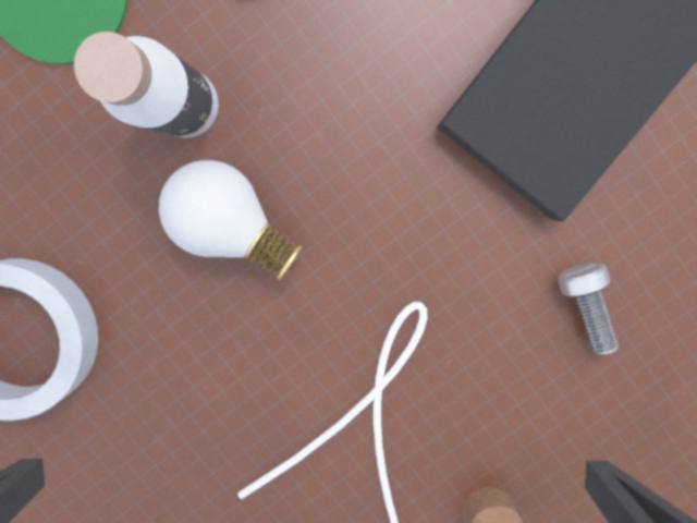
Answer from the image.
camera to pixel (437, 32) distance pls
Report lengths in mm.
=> 364 millimetres.
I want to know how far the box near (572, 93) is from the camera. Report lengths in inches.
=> 13.6 inches.
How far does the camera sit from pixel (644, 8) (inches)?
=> 13.3 inches.
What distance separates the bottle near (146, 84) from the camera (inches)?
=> 10.3 inches.
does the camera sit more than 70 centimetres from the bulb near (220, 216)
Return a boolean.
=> False
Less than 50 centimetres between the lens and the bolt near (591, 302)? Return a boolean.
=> True
